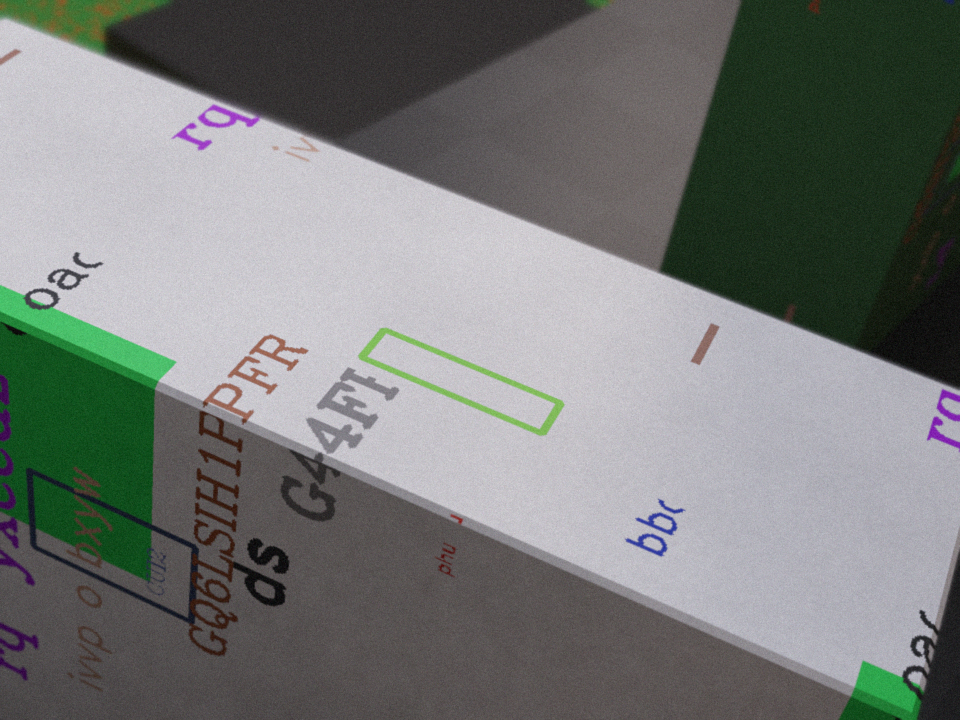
### So how far is point column 265, row 72 from point column 38, row 583, in cm? Reply in plain English.
The estimated distance from point column 38, row 583 to point column 265, row 72 is 161.5 cm.

### How far does point column 887, row 714 sit from point column 798, row 587, in cm? Reply in plain English.
Point column 798, row 587 and point column 887, row 714 sit about 1.8 cm from each other.

### I want to know how far point column 210, row 338 is from the camera. Report lengths in cm. Reply in plain English.
By my estimate, point column 210, row 338 is 19.2 cm from the camera.

### Find the depth of point column 38, row 583. Report lengths in cm. Reply in plain English.
The distance between the camera and point column 38, row 583 comes out to 22.1 cm.

### How far is point column 798, row 587 from me, looking through this camera, in cm? Reply in plain English.
The distance from the camera to point column 798, row 587 is 17.6 cm.

